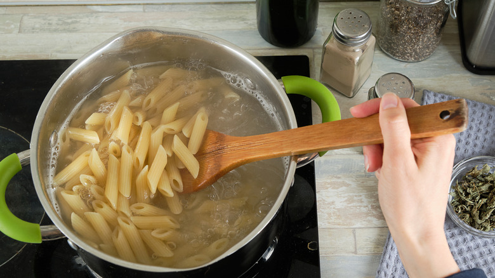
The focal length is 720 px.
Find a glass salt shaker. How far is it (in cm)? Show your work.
Location: (348, 52)
Edge pixels: (341, 92), (356, 9)
Apparent size = sqrt((356 - 341)**2 + (92 - 9)**2) = 84 px
True size ~ 8.5 cm
Depth = focal length * true size / apparent size = 720 * 8.5 / 84 = 72.9 cm
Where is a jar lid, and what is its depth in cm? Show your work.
Location: (351, 26)
Edge pixels: (333, 25), (370, 29)
Apparent size = sqrt((370 - 333)**2 + (29 - 25)**2) = 37 px
True size ~ 3.7 cm
Depth = focal length * true size / apparent size = 720 * 3.7 / 37 = 72.0 cm
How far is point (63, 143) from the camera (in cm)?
69.0
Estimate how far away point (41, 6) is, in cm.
83.2
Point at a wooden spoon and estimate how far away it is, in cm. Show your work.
Location: (316, 139)
Edge pixels: (182, 172), (466, 112)
Apparent size = sqrt((466 - 182)**2 + (172 - 112)**2) = 290 px
True size ~ 24.3 cm
Depth = focal length * true size / apparent size = 720 * 24.3 / 290 = 60.3 cm
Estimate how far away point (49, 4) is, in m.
0.830
